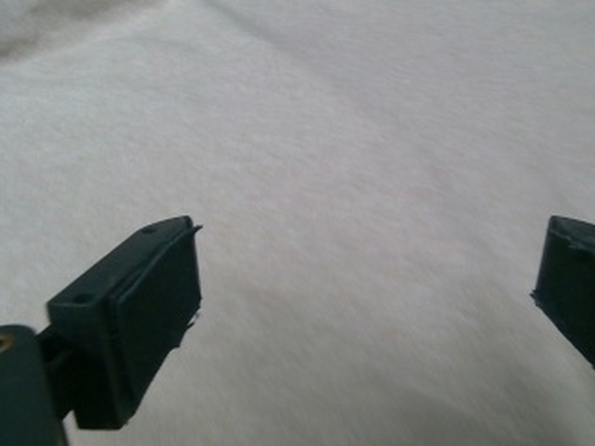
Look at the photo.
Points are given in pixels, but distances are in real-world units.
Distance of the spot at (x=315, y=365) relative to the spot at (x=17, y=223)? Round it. Looks like 0.15 meters.
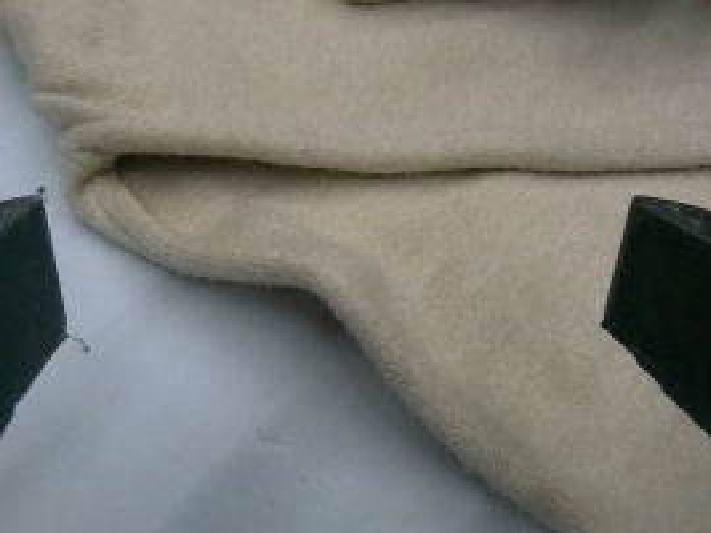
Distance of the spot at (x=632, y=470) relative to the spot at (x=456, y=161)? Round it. Looks like 0.09 meters.
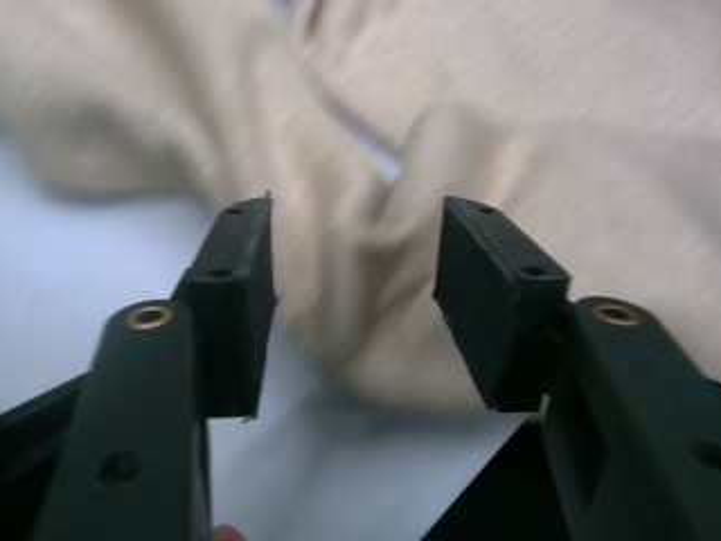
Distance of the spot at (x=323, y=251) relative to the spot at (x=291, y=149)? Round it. Looks like 0.04 meters.
